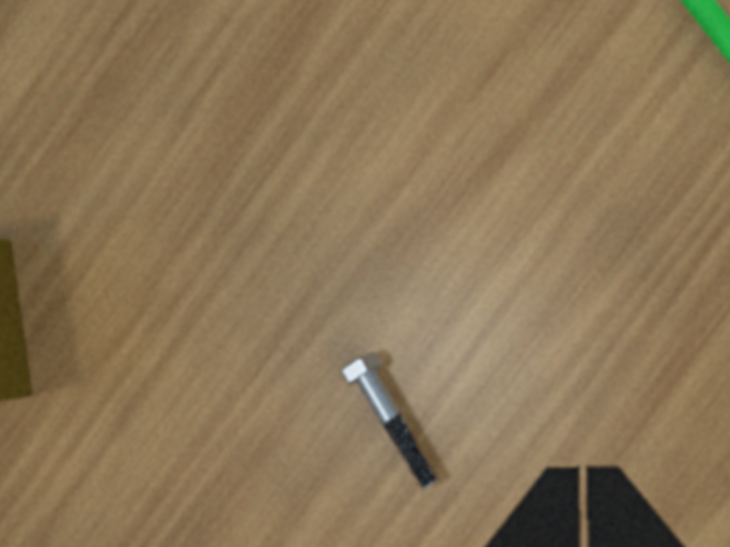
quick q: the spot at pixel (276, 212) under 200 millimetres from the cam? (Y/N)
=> N
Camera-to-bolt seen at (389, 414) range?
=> ~260 millimetres
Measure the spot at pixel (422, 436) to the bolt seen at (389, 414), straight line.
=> ~12 millimetres
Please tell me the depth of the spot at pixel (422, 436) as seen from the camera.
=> ~265 millimetres
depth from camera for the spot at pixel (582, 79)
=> ~250 millimetres
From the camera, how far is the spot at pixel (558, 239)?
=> ~252 millimetres
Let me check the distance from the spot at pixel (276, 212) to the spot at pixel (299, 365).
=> ~41 millimetres
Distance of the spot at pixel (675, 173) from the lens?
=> ~241 millimetres
